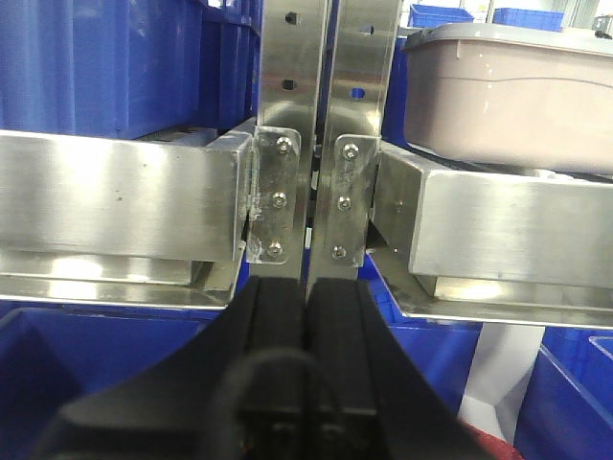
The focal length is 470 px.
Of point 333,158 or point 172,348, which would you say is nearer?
point 333,158

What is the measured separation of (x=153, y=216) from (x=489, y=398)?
33.84 inches

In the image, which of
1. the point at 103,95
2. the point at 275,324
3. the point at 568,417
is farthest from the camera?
the point at 568,417

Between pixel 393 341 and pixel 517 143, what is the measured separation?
478 millimetres

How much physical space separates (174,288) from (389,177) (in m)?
0.18

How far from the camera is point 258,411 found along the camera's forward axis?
0.07 m

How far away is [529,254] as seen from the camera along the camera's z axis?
0.948 ft

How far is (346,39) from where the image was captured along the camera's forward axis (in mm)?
374

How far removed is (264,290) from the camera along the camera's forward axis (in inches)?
3.99

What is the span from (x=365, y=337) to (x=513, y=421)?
3.192 ft

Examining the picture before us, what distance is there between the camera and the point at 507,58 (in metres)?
0.47

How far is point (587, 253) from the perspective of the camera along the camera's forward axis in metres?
0.29

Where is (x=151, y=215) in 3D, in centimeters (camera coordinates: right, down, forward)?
(-7.9, 0.3, 26.1)

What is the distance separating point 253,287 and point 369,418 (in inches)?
1.73

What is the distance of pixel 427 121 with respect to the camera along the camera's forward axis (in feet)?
1.80

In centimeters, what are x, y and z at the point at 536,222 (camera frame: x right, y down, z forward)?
(14.5, 0.8, 28.4)

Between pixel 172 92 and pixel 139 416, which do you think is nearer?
pixel 139 416

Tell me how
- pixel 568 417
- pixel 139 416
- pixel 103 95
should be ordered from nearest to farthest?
pixel 139 416, pixel 103 95, pixel 568 417

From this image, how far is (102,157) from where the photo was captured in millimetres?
253

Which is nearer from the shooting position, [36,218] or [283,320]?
[283,320]

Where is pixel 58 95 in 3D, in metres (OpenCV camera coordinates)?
(-0.152, -0.073, 0.306)

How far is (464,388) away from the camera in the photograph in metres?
0.92

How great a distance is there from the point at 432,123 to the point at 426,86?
1.96 inches
